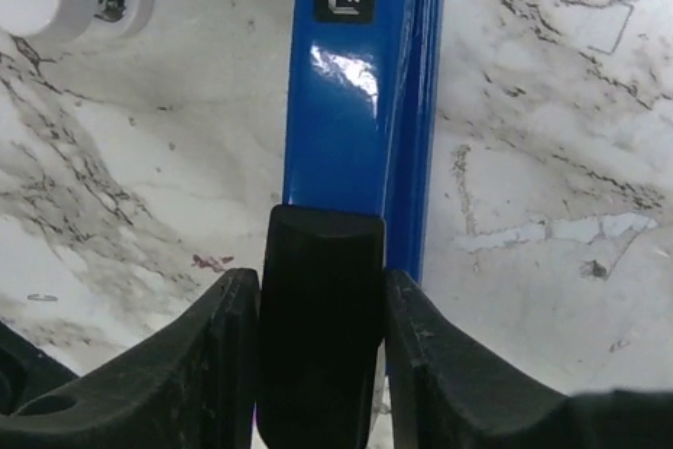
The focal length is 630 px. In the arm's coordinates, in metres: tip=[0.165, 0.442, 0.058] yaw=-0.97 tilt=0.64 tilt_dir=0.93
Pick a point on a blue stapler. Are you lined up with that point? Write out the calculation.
Blue stapler: at (346, 228)
Going straight down, the gripper lands at: (321, 283)
Error right in the picture ≈ 0.009 m
Error up in the picture ≈ 0.018 m
Picture right, in the arm's axes = (cos(yaw), sin(yaw)) = (cos(-0.97), sin(-0.97)) = (0.565, -0.825)
Picture up, in the arm's axes = (-sin(yaw), cos(yaw)) = (0.825, 0.565)
Move = error right × picture right + error up × picture up = 0.009 × (0.565, -0.825) + 0.018 × (0.825, 0.565) = (0.020, 0.003) m
Target = tip + move = (0.165, 0.442) + (0.020, 0.003) = (0.185, 0.445) m
Length of the move = √(0.020² + 0.003²) = 0.02022 m
Lined up (within 0.02 m)? 0.02022 ≥ 0.02, so no
